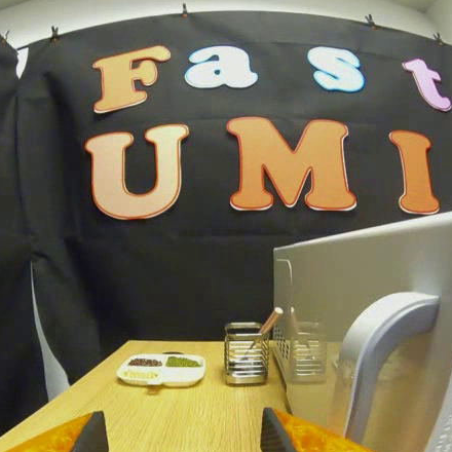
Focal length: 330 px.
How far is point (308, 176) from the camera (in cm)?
83.6
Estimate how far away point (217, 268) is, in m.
0.91
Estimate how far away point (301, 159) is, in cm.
83.2
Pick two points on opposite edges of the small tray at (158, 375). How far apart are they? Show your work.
Physical size ≈ 16.4 cm
Opposite edges: (118, 369), (204, 371)
Apparent size = √((204 - 118)² + (371 - 369)²) = 86 px
